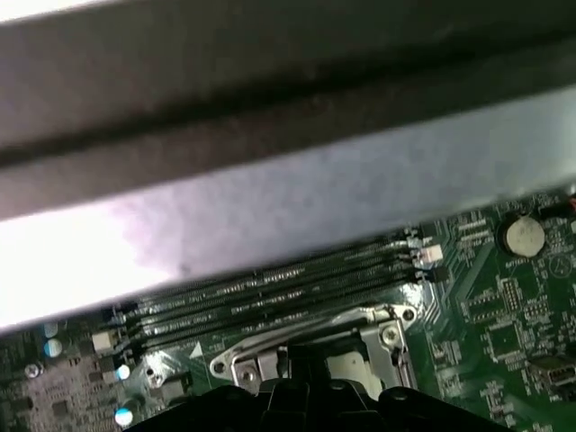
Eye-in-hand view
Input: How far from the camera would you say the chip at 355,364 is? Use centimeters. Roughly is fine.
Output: I'd estimate 16 centimeters.
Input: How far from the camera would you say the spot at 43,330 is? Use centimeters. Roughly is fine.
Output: I'd estimate 16 centimeters.
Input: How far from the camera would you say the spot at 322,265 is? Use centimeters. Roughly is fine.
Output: I'd estimate 17 centimeters.
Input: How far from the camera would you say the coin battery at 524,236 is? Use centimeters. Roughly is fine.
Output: I'd estimate 17 centimeters.
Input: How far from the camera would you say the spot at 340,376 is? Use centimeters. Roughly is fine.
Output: I'd estimate 16 centimeters.
